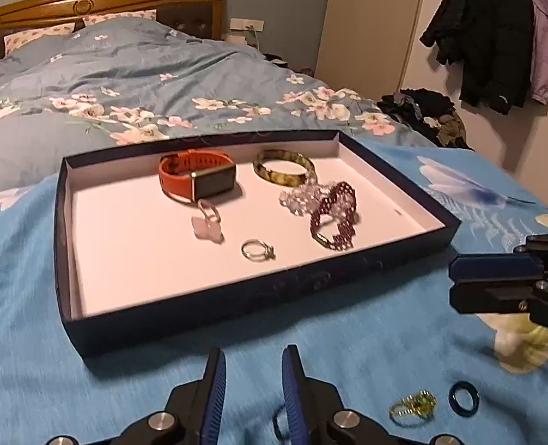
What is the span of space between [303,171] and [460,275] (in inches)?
7.98

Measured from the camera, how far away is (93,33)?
1.356 m

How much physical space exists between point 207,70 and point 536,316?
4.034 feet

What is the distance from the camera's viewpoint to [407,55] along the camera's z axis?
1793mm

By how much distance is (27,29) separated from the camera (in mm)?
1333

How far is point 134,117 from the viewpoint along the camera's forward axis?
27.57 inches

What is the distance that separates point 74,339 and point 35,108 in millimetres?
601

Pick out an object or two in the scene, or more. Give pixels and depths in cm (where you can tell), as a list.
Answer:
- green bangle [283,167]
- dark blue ring [463,397]
- floral duvet [119,84]: 87.1 cm
- purple bead bracelet [334,221]
- pink pendant [208,226]: 23.0 cm
- silver ring [257,250]

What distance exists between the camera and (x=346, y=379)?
0.159 metres

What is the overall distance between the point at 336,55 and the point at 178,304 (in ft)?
8.646

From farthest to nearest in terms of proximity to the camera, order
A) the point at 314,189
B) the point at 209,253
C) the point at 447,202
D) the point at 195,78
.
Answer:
the point at 195,78, the point at 447,202, the point at 314,189, the point at 209,253

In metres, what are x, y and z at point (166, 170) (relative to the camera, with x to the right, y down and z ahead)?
(-0.095, -0.049, 0.288)

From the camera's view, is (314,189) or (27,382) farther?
(314,189)

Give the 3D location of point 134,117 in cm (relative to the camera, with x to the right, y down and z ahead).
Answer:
(-31.3, -25.1, 70.3)

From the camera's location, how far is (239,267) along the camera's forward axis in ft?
0.701

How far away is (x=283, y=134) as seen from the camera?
0.352 m

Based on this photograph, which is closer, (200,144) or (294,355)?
(294,355)

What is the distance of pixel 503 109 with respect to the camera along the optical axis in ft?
3.681
